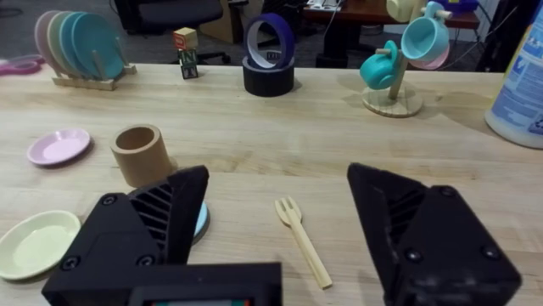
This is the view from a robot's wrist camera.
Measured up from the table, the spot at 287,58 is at 0.064 m.
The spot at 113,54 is 0.046 m above the table.
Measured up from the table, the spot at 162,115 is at 0.000 m.
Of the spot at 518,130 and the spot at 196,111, the spot at 196,111 is lower.
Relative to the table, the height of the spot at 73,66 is 0.049 m.
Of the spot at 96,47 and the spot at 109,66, the spot at 109,66 is lower.
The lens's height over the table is 0.285 m.
